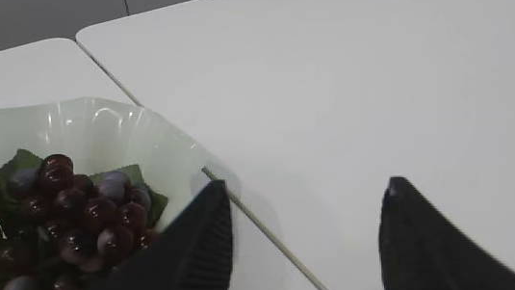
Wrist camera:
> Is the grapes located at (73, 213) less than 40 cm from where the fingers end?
Yes
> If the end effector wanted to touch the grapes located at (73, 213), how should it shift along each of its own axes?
Left by 12.9 cm, down by 10.1 cm and forward by 12.2 cm
